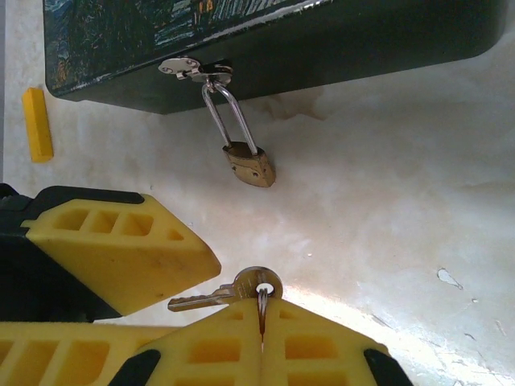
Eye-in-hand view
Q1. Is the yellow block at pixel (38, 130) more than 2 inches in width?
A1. No

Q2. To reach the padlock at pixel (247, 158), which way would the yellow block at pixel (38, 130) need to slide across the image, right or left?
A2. Right

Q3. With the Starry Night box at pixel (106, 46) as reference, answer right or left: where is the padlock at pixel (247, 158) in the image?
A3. Right

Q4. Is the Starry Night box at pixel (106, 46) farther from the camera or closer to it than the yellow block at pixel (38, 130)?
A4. Closer

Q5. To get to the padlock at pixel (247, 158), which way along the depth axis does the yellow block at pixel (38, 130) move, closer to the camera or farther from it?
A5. Closer

